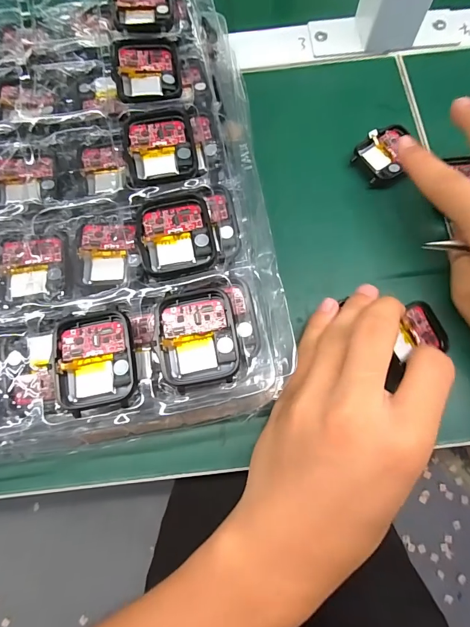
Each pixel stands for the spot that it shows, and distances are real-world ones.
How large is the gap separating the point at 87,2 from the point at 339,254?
0.241m

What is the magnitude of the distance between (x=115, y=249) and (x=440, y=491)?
991mm

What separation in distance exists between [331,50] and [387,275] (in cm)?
19.7

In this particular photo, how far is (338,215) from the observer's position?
262mm

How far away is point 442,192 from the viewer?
214 mm

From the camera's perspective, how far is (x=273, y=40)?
30.3 cm

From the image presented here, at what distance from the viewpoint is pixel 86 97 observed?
0.231 metres

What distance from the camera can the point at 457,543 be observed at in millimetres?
846

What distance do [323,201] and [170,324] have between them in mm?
155

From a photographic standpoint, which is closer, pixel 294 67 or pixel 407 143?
pixel 407 143

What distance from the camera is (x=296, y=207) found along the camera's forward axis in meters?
0.262

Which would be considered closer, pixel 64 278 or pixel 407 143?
pixel 64 278

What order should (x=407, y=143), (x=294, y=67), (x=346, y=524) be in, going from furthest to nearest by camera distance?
(x=294, y=67) → (x=407, y=143) → (x=346, y=524)

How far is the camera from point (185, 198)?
194 mm

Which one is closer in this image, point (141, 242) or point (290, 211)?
point (141, 242)

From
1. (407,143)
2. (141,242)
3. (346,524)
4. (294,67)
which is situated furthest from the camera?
(294,67)

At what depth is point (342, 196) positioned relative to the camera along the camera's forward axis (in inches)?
10.41

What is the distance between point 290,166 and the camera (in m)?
0.268

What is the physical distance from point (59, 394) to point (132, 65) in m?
0.192

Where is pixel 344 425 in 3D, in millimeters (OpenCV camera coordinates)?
(49, 50, 163)

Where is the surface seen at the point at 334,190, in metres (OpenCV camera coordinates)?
(0.072, -0.089, 0.265)

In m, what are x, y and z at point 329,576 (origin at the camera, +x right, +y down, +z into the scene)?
(0.043, 0.120, 0.166)

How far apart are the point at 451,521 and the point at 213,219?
0.997 meters
